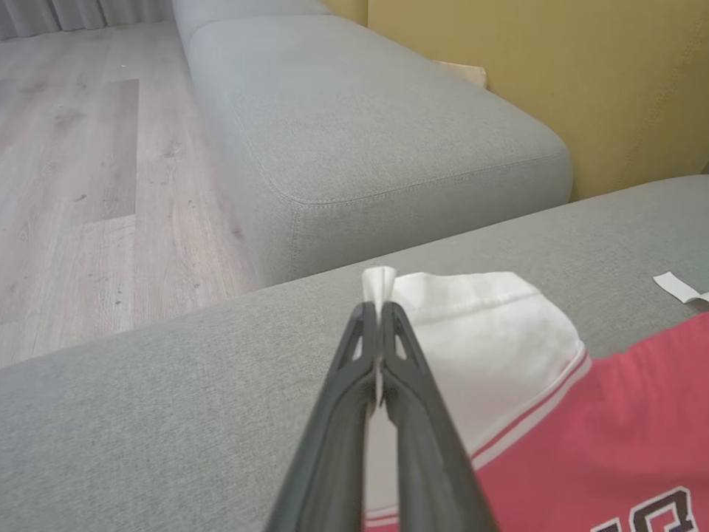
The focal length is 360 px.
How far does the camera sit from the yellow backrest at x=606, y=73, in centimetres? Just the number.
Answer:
58.4
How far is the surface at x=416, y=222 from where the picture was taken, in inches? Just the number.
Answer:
20.7
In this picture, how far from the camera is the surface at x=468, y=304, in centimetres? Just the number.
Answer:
15.7
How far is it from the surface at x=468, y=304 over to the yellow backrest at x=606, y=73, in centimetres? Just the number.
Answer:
66.4
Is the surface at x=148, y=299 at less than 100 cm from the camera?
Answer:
yes
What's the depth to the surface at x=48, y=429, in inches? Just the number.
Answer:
9.0
